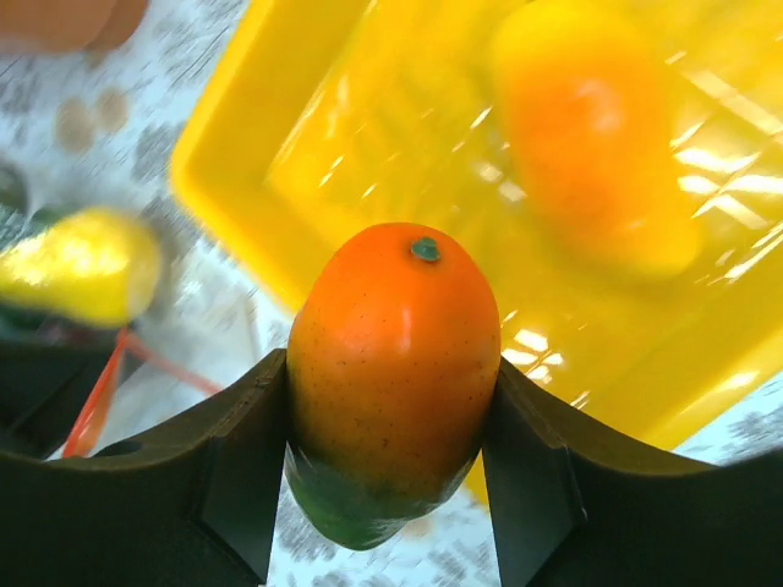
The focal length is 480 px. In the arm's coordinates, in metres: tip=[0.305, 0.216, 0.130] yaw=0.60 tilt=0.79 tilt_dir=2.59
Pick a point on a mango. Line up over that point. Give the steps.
Mango: pixel (395, 366)
Where the gripper would land: (387, 360)
Offset right in the image ≈ 0.021 m
Offset up in the image ≈ 0.013 m
Image right, in the arm's axes = (cos(yaw), sin(yaw)) = (cos(0.60), sin(0.60)) = (0.825, 0.565)
Image up, in the arm's axes = (-sin(yaw), cos(yaw)) = (-0.565, 0.825)
Move = offset right × image right + offset up × image up = 0.021 × (0.825, 0.565) + 0.013 × (-0.565, 0.825) = (0.010, 0.023) m
Goal = tip + move = (0.305, 0.216) + (0.010, 0.023) = (0.315, 0.239) m
Length of the move = √(0.010² + 0.023²) = 0.025 m
Lined up to begin with (within 0.02 m)? 0.025 ≥ 0.02, so no
